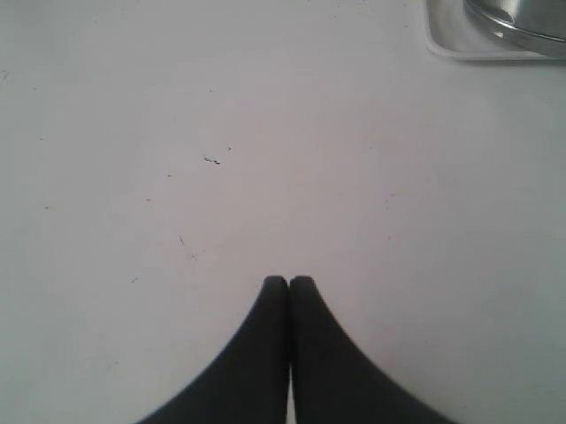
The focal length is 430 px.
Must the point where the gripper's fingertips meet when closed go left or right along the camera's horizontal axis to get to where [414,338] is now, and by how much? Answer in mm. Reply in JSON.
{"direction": "right", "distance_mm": 64}

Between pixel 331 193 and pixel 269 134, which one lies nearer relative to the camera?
pixel 331 193

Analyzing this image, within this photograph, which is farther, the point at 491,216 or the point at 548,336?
the point at 491,216

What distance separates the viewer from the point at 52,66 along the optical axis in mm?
415

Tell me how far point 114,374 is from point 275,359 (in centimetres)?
17.8

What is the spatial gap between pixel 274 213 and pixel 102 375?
130 mm

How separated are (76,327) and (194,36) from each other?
11.52 inches

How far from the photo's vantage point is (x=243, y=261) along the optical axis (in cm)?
25.6

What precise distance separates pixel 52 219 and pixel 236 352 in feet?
0.848

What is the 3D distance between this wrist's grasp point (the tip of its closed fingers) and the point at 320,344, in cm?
3.9

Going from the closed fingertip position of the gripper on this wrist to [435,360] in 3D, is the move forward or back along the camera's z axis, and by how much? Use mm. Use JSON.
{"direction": "forward", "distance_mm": 89}

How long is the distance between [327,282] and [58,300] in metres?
0.154

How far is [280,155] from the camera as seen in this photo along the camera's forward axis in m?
0.312

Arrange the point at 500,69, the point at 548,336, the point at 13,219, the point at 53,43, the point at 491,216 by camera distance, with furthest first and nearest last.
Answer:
the point at 53,43 > the point at 500,69 > the point at 13,219 > the point at 491,216 > the point at 548,336

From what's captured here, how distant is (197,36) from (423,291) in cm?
32.1

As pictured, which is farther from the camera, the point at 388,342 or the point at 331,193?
the point at 331,193

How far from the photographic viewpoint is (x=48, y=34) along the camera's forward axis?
453 mm

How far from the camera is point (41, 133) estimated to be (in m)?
0.353

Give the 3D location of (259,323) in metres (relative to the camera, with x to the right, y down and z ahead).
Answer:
(-0.005, 0.027, 0.090)

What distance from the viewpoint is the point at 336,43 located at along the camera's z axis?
1.302 ft

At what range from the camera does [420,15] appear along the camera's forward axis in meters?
0.412

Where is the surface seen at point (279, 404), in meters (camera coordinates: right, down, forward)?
(0.000, 0.031, 0.064)

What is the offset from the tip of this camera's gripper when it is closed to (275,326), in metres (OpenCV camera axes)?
(-0.003, -0.005, -0.031)

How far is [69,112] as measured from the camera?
0.367 m

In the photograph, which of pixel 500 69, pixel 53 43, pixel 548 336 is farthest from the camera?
pixel 53 43

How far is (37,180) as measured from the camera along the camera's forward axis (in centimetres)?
31.9

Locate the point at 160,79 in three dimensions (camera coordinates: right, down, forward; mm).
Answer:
(-106, -99, 385)
